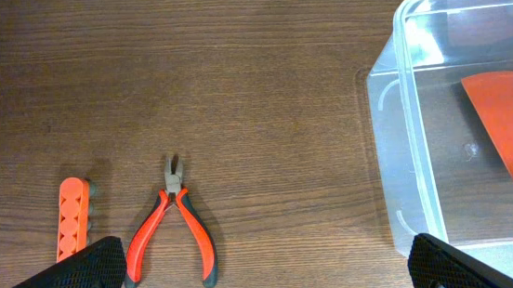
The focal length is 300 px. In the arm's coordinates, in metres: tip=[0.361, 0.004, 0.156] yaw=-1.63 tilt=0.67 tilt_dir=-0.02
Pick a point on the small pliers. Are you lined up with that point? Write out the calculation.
Small pliers: pixel (174, 189)
Where the gripper would land, going straight down: (273, 225)
Offset right in the picture: about -0.085 m
Offset up in the picture: about 0.028 m
Picture right, in the arm's axes = (cos(yaw), sin(yaw)) = (cos(-1.63), sin(-1.63)) = (-0.059, -0.998)
Picture up, in the arm's axes = (-sin(yaw), cos(yaw)) = (0.998, -0.059)
Move = offset right * picture right + offset up * picture up = -0.085 * (-0.059, -0.998) + 0.028 * (0.998, -0.059) = (0.033, 0.083) m
Target = tip + move = (0.361, 0.004) + (0.033, 0.083) = (0.394, 0.087) m
Length of the move = sqrt(0.033^2 + 0.083^2) = 0.089 m
Lined up (within 0.02 m)? 0.089 >= 0.02, so no
